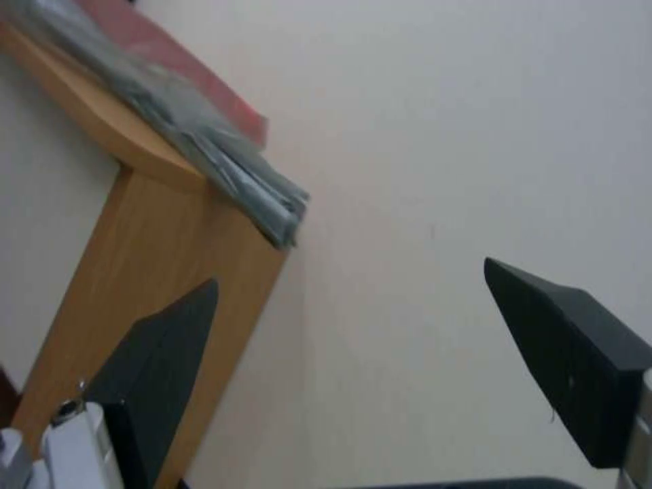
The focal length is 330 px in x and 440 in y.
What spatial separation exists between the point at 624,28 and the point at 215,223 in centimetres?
55.3

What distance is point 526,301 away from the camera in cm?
9.9

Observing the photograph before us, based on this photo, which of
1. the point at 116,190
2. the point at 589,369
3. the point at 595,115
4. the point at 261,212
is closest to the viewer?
the point at 589,369

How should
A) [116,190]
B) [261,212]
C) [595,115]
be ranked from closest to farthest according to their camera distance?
1. [116,190]
2. [261,212]
3. [595,115]

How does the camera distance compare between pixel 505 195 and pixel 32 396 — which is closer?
pixel 32 396

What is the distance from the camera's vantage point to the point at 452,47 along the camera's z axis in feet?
1.601

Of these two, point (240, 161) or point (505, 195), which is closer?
point (240, 161)

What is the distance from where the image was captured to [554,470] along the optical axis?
1.392 feet

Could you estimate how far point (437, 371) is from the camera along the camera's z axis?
1.534 feet

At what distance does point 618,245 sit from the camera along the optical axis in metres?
0.420

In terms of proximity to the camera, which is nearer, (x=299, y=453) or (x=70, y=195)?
(x=70, y=195)

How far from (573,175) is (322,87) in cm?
37.2

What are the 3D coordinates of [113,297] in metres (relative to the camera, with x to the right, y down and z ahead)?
(-0.166, 0.030, 0.256)

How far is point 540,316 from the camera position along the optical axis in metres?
0.093

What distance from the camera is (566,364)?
8.3 centimetres

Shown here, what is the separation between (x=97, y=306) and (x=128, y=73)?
147mm

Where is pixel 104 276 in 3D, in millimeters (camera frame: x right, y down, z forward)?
(-162, 16, 240)

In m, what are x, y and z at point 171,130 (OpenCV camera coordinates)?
(-0.135, -0.076, 0.287)

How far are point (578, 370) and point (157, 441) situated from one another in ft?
0.345

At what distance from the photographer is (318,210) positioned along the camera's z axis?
0.526 m

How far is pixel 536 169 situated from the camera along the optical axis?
450 mm

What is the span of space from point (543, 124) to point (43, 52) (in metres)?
0.547

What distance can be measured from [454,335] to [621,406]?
41.7cm
